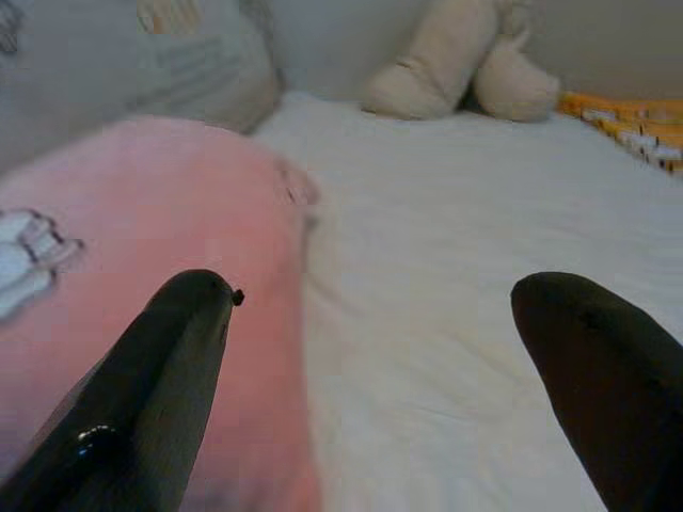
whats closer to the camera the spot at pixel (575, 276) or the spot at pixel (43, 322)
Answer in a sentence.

The spot at pixel (575, 276) is in front.

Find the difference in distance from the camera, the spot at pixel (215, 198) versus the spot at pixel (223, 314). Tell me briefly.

Roughly 203 mm.

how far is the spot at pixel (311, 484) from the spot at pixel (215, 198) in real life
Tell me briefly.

Close to 188 mm.

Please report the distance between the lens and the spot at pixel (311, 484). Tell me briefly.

Roughly 224 mm.

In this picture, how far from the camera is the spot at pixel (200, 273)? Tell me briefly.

Estimated at 99 mm.

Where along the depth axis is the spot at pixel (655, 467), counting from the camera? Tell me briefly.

64 mm, roughly.

